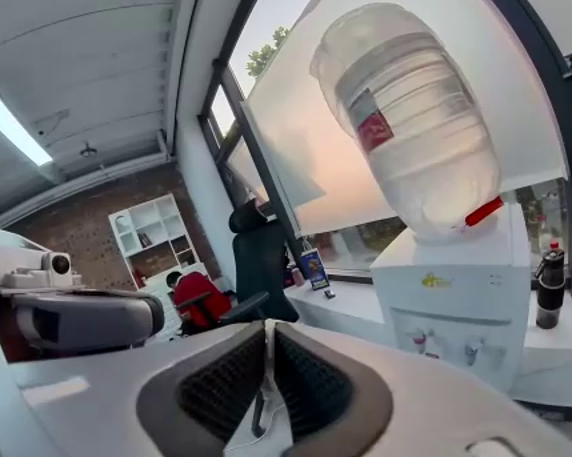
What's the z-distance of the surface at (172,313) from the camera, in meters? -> roughly 2.234 m
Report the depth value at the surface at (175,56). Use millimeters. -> roughly 1306 mm
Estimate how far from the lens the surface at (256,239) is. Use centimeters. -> roughly 124.5 cm
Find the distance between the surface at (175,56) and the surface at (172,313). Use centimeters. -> roughly 284.8 cm
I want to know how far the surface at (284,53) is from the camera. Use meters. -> roughly 1.032 m
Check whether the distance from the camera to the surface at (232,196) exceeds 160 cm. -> yes
